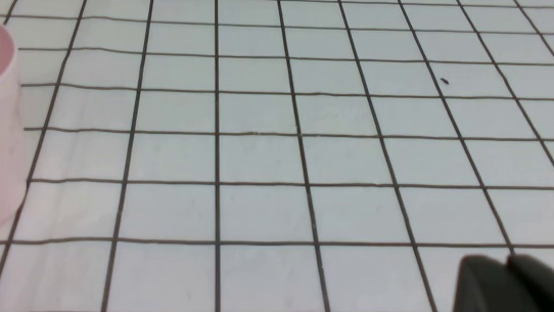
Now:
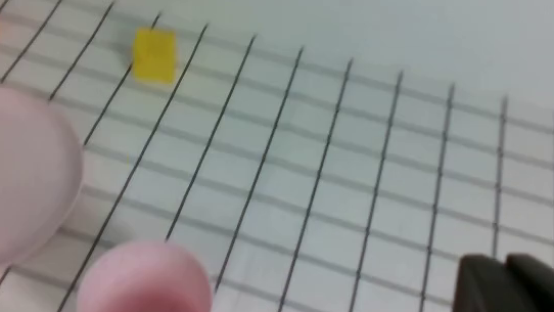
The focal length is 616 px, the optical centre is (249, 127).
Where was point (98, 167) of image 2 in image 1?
out of view
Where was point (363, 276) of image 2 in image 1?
[224, 92]
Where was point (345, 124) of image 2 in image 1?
out of view
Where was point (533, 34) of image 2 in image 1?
out of view
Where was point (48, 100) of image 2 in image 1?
out of view
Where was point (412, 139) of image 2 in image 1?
out of view
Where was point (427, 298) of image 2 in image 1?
[302, 96]
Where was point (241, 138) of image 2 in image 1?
[49, 7]
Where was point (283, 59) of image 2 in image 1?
out of view
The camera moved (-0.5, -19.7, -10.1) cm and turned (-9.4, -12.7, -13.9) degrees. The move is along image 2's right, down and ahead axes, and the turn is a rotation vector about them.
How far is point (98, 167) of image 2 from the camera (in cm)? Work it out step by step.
In image 1: out of view, so can't triangulate
Depth by eye ≈ 54.1 cm
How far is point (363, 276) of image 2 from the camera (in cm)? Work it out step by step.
In image 1: (224, 92)
Lens distortion: small
With the camera's turn undone = (224, 92) rotated by (9.4, 12.7, 13.9) degrees = (384, 0)
Parallax in y = 0 - 276 = -276 px
Pixels from centre = 0 - 127 = -127 px
Depth = (focal length * move down - pixels from centre * move ahead) / parallax = (616 * (-19.7) - (-127) * (-10.1)) / (-276) = (-12135.2 - 1282.7) / (-276) = -13417.9 / (-276) = 48.6 cm
